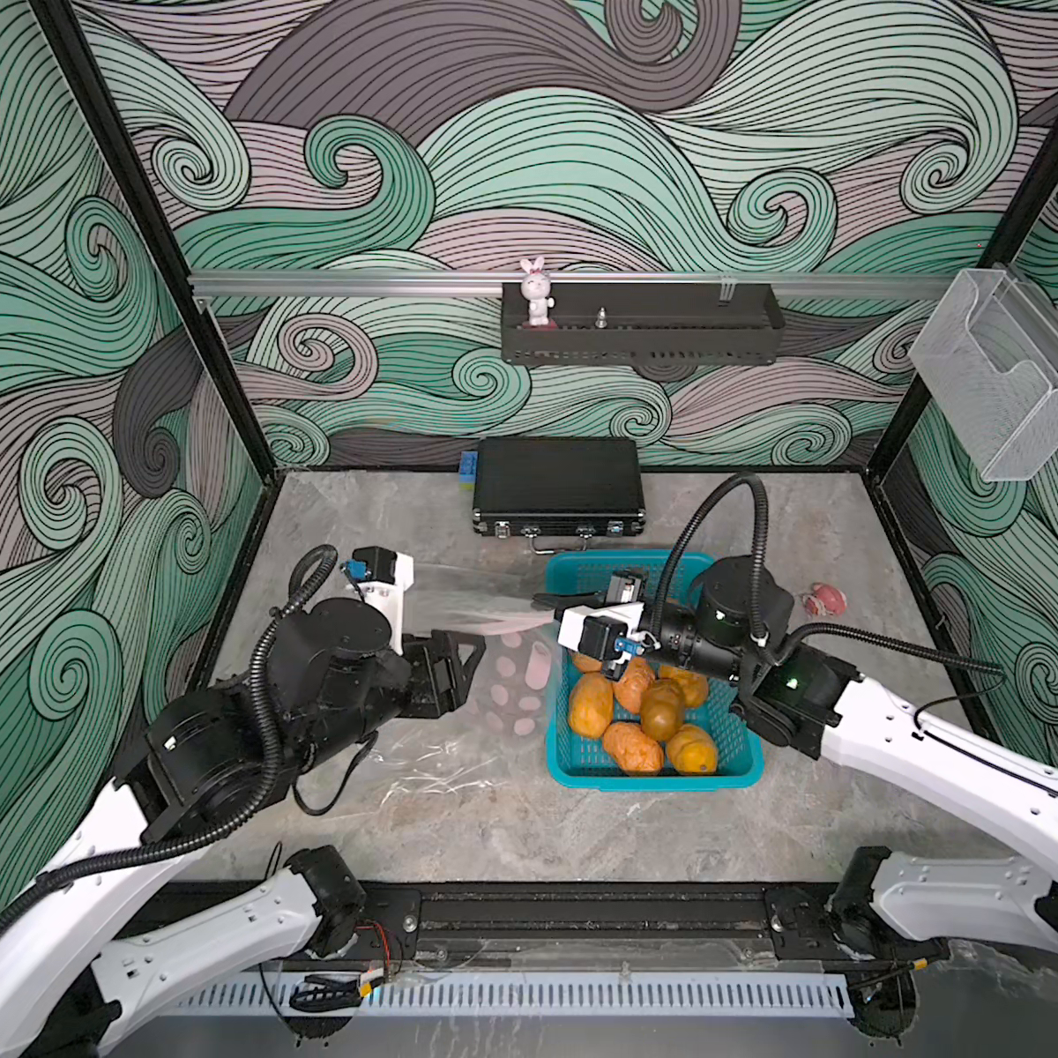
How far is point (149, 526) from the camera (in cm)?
91.8
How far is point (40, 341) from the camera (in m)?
0.713
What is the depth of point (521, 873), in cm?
78.8
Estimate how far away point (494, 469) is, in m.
1.172
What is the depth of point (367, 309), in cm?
102.8
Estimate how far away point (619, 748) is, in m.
0.842
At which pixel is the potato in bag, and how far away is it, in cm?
(661, 711), 82.8 cm
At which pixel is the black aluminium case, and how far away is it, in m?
(512, 474), 1.166 m
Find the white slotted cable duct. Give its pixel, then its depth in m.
(383, 995), 0.708 m
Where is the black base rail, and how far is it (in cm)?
(458, 920), 76.0 cm
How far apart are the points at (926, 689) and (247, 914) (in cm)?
91.9
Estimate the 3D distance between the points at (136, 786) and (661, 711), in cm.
59.6
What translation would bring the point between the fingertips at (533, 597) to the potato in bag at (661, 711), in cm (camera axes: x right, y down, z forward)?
16.2, 17.0, 20.0
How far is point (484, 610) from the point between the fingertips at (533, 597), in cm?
5.0
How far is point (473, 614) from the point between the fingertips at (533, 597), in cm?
6.2
